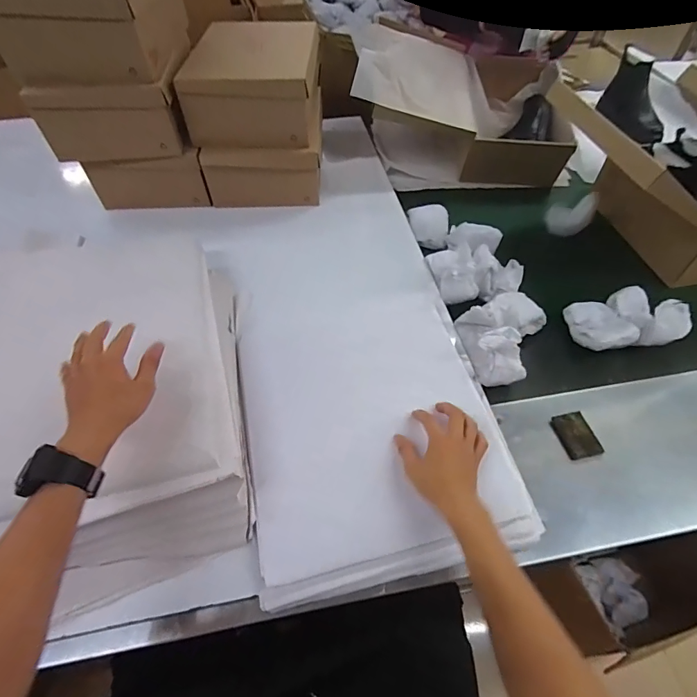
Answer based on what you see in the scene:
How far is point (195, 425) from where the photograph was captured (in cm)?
53.0

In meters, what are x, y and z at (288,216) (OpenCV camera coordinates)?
(-0.143, -0.316, 0.972)

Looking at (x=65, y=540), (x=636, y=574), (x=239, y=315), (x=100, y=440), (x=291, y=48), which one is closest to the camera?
(x=65, y=540)

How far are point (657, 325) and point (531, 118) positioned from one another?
28.09 inches

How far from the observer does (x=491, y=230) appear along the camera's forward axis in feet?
2.76

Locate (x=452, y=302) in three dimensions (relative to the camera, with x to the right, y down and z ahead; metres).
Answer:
(0.199, -0.088, 0.780)

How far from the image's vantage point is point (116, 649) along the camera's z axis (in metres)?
0.49

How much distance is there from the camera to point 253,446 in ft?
1.97

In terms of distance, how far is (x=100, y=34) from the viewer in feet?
2.89

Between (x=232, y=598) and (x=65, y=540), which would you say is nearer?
(x=65, y=540)

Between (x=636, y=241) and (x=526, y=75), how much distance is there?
0.57 m

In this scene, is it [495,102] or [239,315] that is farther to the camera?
[495,102]

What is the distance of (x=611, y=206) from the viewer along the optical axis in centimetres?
100.6

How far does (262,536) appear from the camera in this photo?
52.6cm

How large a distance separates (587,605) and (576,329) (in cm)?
60.4

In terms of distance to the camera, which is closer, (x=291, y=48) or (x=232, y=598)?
(x=232, y=598)

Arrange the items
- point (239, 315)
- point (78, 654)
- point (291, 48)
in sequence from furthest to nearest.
point (291, 48) > point (239, 315) > point (78, 654)

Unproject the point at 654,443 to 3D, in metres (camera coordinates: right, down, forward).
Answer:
(0.471, 0.146, 0.627)

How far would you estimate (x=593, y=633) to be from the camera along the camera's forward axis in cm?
85.5

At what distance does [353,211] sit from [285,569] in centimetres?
76.4

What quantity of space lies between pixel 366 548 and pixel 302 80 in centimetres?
81.1

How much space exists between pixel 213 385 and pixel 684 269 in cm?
95.4

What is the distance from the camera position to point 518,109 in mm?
1166
